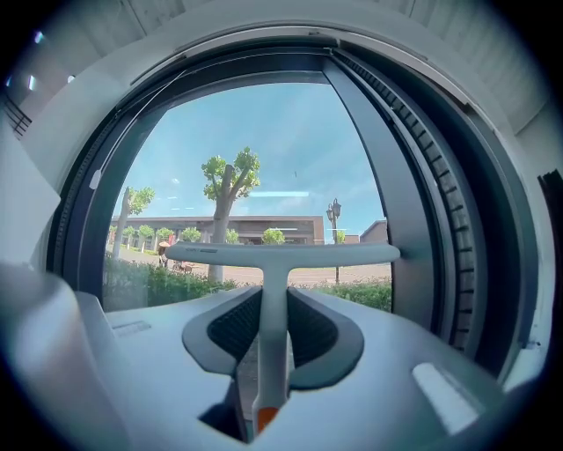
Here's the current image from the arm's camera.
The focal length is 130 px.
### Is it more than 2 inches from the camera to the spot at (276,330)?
yes

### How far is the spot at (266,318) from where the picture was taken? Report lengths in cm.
9.9 centimeters

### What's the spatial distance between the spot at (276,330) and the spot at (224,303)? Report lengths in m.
0.057 meters

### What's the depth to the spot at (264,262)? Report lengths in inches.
4.6 inches

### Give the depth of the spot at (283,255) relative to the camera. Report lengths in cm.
12.0 centimeters

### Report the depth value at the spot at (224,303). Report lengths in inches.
2.9 inches

